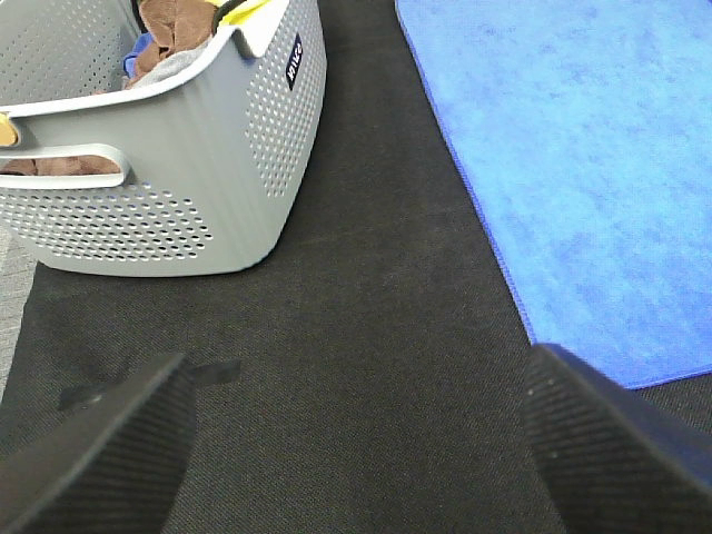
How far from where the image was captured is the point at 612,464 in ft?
0.280

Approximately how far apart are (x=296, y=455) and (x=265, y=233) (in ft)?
0.562

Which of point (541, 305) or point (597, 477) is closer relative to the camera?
point (597, 477)

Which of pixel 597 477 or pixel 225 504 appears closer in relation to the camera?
pixel 597 477

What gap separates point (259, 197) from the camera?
41.9 cm

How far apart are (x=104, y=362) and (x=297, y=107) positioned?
26.1 cm

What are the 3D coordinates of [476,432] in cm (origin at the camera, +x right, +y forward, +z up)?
(7.7, 34.8, -12.0)

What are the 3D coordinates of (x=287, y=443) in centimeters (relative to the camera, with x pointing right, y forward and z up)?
(-4.3, 36.0, -13.1)

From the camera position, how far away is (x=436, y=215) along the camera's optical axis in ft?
1.533

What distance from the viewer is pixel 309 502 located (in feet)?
1.100

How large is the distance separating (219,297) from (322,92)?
9.71 inches

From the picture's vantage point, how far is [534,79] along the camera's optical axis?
565 mm

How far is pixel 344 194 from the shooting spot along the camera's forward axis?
49.8cm

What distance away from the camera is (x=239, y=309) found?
432mm

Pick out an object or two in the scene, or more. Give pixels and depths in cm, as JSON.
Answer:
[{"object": "towel", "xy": [579, 155], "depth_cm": 48.9}]

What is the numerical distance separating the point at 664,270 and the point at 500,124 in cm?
20.3

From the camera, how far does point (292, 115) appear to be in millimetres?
473

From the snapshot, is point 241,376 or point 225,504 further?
point 241,376
